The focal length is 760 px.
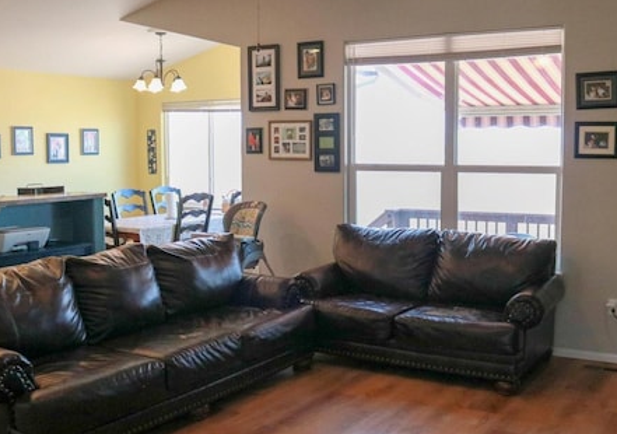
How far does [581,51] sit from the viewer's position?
4853mm

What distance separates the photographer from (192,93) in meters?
9.38

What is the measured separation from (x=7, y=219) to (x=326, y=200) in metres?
2.34

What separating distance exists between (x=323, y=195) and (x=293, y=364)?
175 cm

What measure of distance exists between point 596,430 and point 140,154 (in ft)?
24.7

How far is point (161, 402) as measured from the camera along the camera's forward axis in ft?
11.9

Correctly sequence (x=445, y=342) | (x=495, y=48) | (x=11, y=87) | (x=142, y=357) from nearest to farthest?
(x=142, y=357), (x=445, y=342), (x=495, y=48), (x=11, y=87)

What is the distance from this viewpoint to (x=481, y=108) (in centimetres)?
539

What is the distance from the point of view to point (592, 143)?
486 centimetres

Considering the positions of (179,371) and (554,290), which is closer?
(179,371)

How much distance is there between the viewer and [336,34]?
583 centimetres

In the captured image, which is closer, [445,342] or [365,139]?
[445,342]

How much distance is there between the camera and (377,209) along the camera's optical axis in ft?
19.5

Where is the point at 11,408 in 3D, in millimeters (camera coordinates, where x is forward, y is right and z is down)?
(3122, -1217, 785)

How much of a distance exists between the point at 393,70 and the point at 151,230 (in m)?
2.88

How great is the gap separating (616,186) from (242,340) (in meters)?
2.58

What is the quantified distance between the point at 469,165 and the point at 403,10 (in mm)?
1225

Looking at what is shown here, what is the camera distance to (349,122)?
5899mm

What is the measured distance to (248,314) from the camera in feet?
15.0

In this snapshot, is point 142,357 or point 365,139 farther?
point 365,139

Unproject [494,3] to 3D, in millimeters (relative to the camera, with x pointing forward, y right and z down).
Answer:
(5135, 1264, -1448)

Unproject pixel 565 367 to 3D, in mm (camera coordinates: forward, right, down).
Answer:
(4788, 1653, 966)

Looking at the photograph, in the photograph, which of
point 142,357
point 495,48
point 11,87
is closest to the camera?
point 142,357
